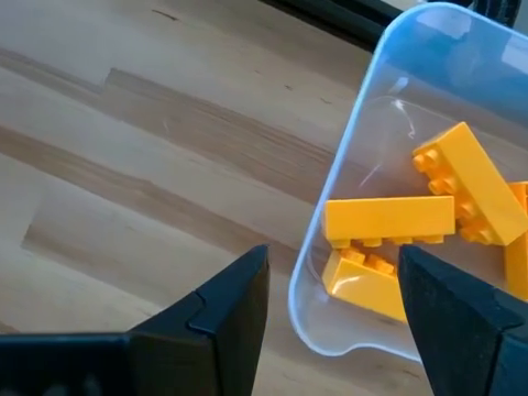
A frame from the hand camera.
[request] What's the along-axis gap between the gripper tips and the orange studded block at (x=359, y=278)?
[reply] About 56mm
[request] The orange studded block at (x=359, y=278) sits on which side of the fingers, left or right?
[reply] Right
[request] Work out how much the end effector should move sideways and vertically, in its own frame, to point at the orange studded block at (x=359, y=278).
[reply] Right by 17mm and down by 43mm
